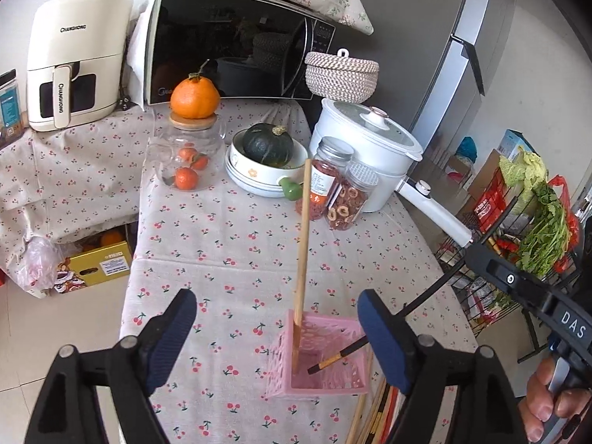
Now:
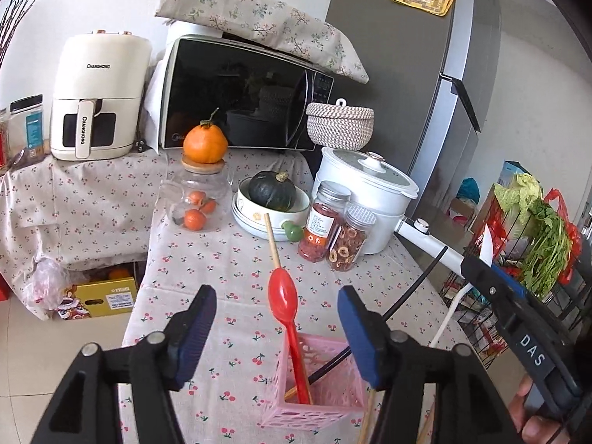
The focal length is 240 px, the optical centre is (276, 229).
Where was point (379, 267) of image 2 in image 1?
[377, 226]
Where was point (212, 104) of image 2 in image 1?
[201, 52]
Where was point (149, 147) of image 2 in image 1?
[134, 103]
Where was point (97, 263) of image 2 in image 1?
[87, 232]
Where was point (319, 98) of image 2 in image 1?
[319, 46]
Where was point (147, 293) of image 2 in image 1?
[141, 266]
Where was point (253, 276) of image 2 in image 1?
[250, 238]
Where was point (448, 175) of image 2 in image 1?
[449, 133]
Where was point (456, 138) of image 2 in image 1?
[461, 100]
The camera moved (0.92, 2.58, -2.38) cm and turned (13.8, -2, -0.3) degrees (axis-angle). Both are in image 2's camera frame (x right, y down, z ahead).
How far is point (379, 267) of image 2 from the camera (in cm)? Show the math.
Match in image 1: (377, 226)
Lens distortion: too large to triangulate
Depth by eye ≈ 49.0 cm
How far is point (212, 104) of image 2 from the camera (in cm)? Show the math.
Match in image 1: (201, 52)
Lens distortion: too large to triangulate
Depth by eye ≈ 45.6 cm
